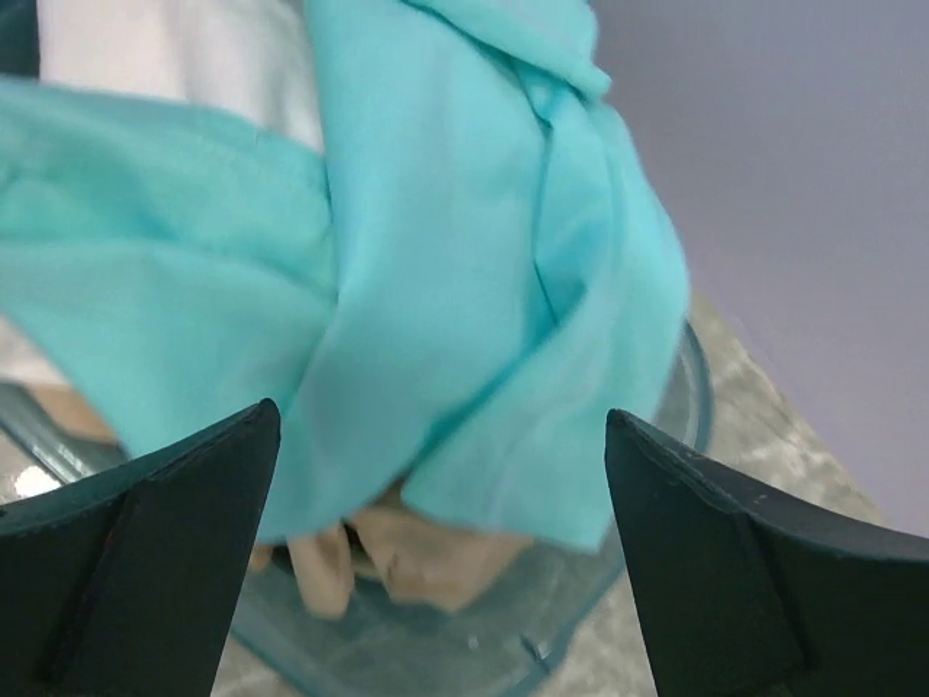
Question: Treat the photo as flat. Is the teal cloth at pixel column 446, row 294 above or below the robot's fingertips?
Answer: Above.

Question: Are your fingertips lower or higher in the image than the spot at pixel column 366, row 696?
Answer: Higher.

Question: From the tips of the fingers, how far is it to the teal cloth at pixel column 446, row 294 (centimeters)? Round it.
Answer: Approx. 6 cm.

